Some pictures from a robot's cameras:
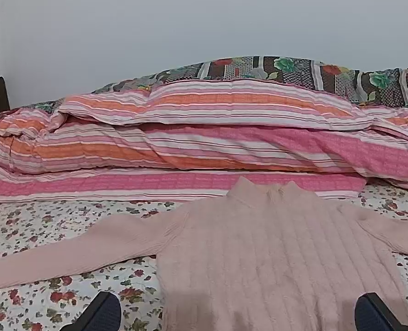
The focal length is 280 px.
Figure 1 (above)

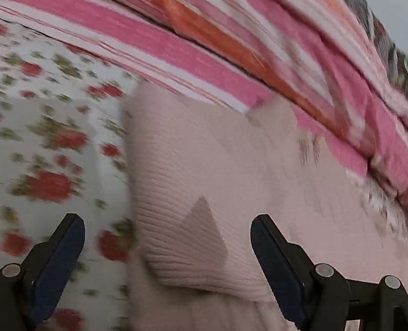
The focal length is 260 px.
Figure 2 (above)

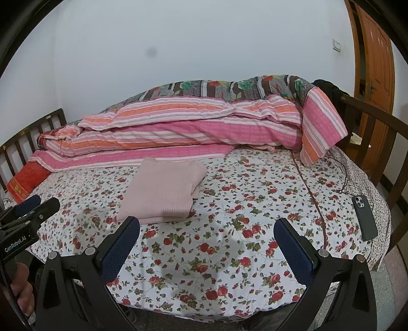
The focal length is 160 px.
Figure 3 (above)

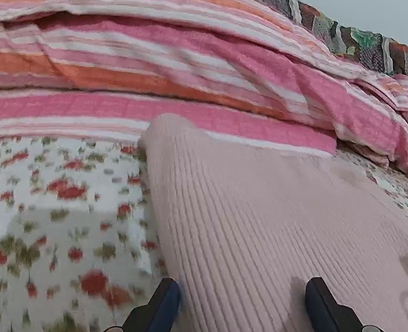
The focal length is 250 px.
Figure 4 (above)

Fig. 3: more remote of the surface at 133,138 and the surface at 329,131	The surface at 133,138.
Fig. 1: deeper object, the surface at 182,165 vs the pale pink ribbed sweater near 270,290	The surface at 182,165.
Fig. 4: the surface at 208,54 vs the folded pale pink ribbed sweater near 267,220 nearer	The folded pale pink ribbed sweater near 267,220.
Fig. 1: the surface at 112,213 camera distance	561 millimetres.
